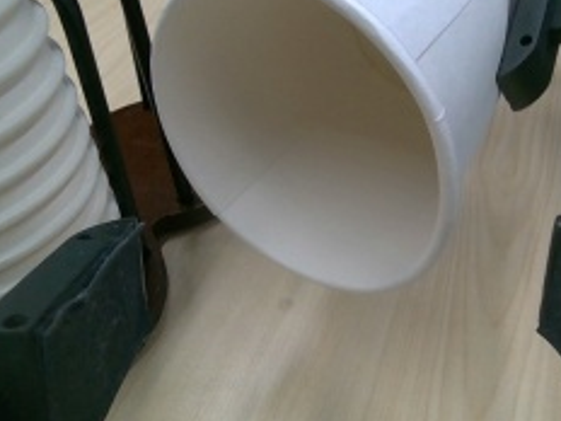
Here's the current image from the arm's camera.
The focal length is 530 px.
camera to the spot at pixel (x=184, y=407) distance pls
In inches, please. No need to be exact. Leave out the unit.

7

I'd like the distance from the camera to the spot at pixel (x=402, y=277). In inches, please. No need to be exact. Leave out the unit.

5

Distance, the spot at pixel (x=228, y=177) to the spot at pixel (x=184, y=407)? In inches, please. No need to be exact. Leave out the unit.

3

